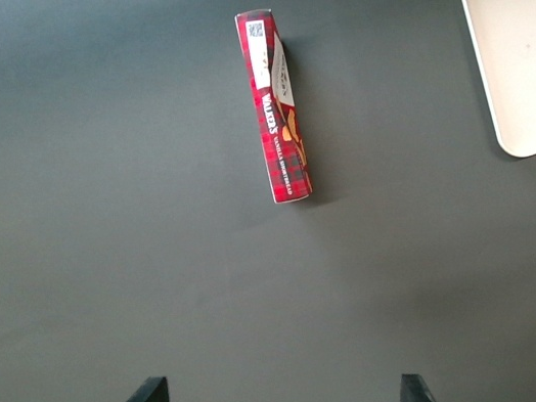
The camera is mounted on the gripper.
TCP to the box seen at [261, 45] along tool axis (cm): 31.9
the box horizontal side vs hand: left
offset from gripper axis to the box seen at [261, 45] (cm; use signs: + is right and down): [-4.1, -23.2]
